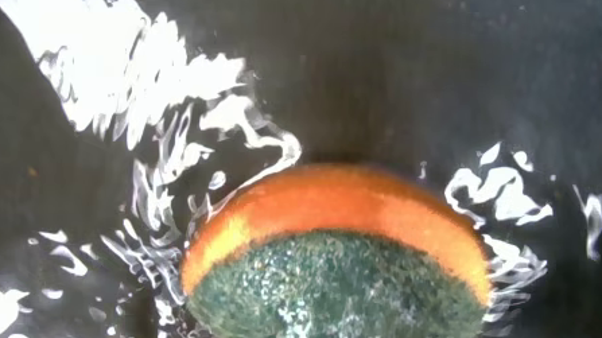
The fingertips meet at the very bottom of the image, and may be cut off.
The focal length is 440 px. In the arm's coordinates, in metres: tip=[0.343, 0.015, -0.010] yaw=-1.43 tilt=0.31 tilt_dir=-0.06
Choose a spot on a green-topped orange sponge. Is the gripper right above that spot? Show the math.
Green-topped orange sponge: at (336, 263)
Going straight down, the gripper lands at: (337, 317)
Error right in the image ≈ -0.001 m
Error up in the image ≈ 0.019 m
Image right, in the arm's axes = (cos(yaw), sin(yaw)) = (cos(-1.43), sin(-1.43)) = (0.140, -0.990)
Image up, in the arm's axes = (-sin(yaw), cos(yaw)) = (0.990, 0.140)
Move = error right × image right + error up × image up = -0.001 × (0.140, -0.990) + 0.019 × (0.990, 0.140) = (0.019, 0.004) m
Goal = tip + move = (0.343, 0.015) + (0.019, 0.004) = (0.362, 0.019) m
Length of the move = √(0.019² + 0.004²) = 0.019 m
Lined up (within 0.02 m)? 0.019 < 0.02, so yes
